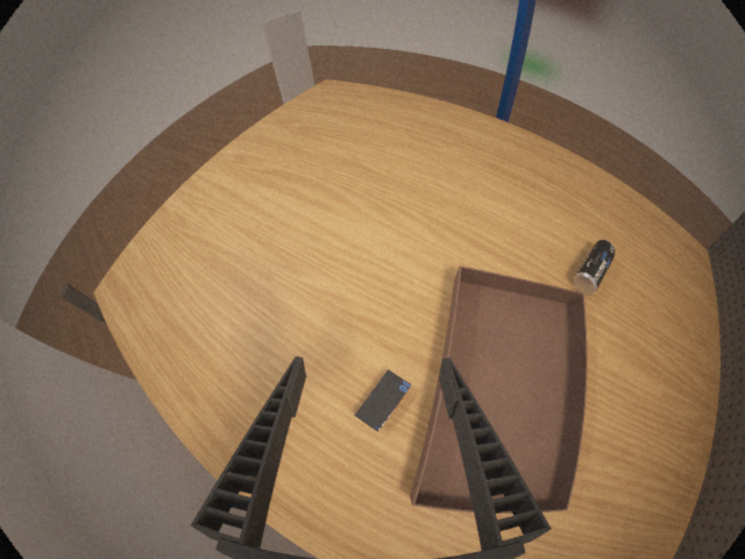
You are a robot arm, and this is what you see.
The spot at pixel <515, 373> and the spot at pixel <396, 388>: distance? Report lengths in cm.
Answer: 18.9
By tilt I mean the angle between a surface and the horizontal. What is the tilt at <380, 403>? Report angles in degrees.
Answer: 0
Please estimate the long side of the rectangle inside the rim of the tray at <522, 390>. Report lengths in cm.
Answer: 34.9
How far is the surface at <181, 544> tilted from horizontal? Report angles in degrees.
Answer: 90
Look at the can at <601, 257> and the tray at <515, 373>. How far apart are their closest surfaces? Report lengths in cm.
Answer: 3.5
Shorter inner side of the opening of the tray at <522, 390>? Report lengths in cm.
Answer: 22.9
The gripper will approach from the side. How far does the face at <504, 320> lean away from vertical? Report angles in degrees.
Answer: 90
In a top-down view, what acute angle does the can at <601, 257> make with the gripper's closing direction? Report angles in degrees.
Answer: 39
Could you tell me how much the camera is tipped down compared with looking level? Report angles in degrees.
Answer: 62
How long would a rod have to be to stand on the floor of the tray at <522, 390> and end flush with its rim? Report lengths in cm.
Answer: 4.3
